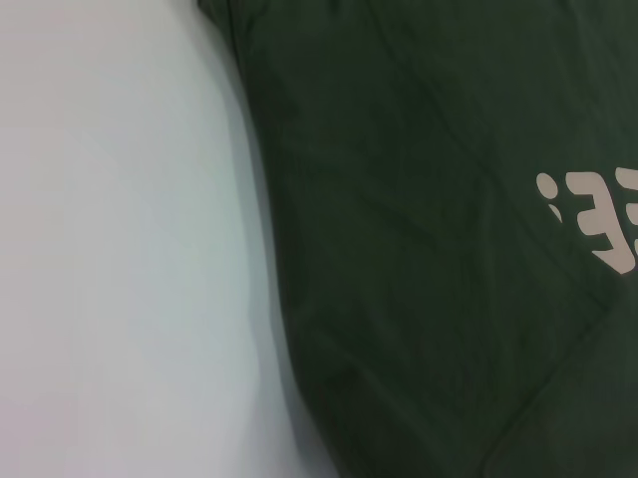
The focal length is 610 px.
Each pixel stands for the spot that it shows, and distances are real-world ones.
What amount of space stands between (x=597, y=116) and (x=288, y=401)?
234 mm

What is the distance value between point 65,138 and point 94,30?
0.042 meters

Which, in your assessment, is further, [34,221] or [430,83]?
[430,83]

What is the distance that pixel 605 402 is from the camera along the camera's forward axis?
254mm

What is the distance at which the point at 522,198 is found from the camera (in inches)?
10.79

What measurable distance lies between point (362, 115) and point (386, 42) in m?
0.043

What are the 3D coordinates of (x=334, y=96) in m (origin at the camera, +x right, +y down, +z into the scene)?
(0.009, -0.057, 0.236)

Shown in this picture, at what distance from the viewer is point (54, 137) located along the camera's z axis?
0.184 metres

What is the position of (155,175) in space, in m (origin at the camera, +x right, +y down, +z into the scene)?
(-0.051, -0.022, 0.196)

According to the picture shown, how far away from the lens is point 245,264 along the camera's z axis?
201 mm

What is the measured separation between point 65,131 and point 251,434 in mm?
108

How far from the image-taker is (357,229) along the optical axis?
21.9 centimetres

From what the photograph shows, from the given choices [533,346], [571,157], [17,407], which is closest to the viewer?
[17,407]

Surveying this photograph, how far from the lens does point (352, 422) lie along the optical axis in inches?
7.79

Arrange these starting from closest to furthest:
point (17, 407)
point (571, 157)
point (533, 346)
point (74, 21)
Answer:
point (17, 407) < point (74, 21) < point (533, 346) < point (571, 157)

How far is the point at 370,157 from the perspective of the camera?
0.772 feet

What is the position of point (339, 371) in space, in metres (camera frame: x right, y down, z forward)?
(0.009, 0.043, 0.200)

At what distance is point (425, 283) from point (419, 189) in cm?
4.0

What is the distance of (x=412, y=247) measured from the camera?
0.229 meters

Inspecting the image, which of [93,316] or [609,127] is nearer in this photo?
[93,316]

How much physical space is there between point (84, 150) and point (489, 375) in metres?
0.163

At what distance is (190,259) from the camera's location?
0.193m
